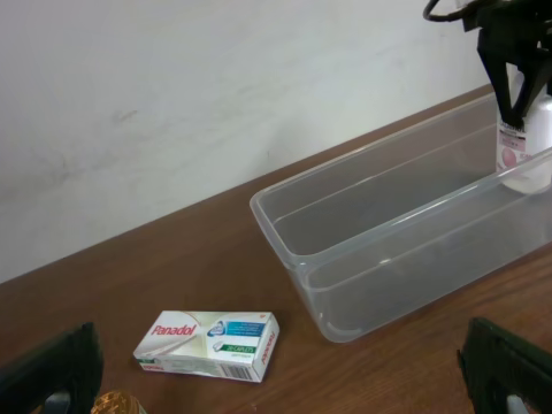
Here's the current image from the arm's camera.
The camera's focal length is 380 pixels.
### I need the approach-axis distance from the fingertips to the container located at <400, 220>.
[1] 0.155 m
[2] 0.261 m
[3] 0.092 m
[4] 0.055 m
[1]

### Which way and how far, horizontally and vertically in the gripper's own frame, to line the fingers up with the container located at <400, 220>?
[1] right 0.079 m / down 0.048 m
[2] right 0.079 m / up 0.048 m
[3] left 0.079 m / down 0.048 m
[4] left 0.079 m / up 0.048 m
[1]

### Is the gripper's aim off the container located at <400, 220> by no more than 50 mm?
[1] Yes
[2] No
[2]

